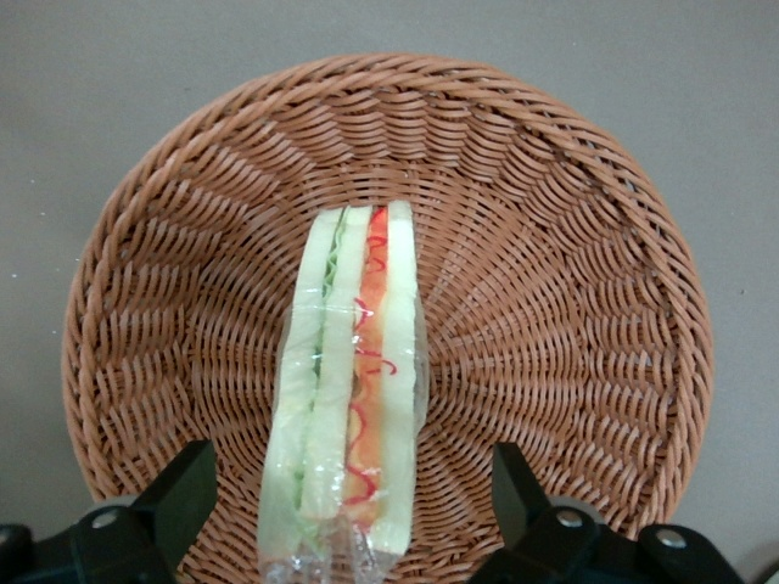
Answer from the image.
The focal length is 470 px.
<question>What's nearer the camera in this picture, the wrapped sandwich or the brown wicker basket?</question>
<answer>The wrapped sandwich</answer>
